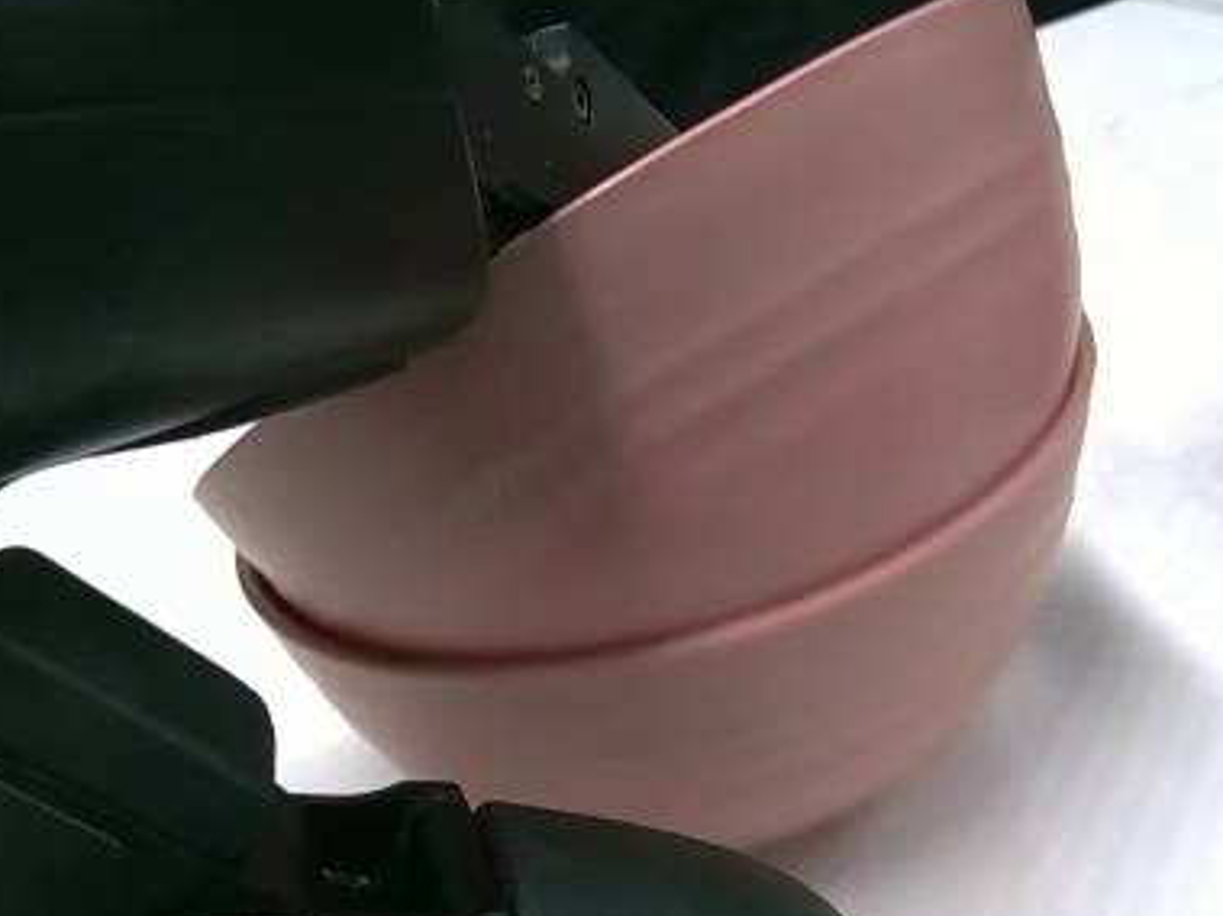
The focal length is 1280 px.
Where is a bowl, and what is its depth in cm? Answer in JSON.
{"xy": [776, 346], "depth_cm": 11.3}
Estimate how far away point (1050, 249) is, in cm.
12.8
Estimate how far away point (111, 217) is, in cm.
6.4
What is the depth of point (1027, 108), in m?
0.121
